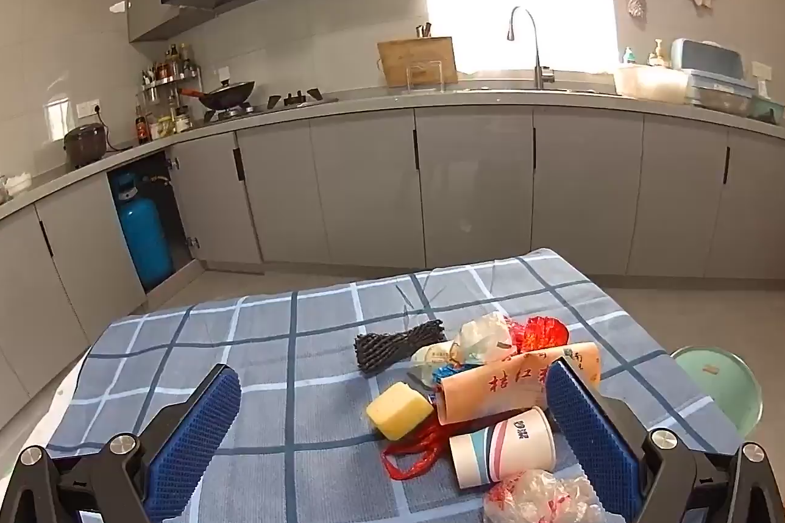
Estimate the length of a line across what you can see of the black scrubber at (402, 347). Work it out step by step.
Physical size ≈ 11.6 cm
Endpoints: (356, 357), (445, 339)
Apparent size = sqrt((445 - 356)^2 + (357 - 339)^2) = 91 px
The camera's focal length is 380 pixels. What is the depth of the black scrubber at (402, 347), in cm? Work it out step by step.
Depth = focal length * physical size / apparent size = 380 * 11.6 / 91 = 48.4 cm
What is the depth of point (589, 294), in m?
0.555
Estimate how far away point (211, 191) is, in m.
1.680
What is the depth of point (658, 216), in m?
1.173
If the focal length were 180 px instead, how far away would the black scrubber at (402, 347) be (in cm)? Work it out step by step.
Depth = focal length * physical size / apparent size = 180 * 11.6 / 91 = 22.9 cm
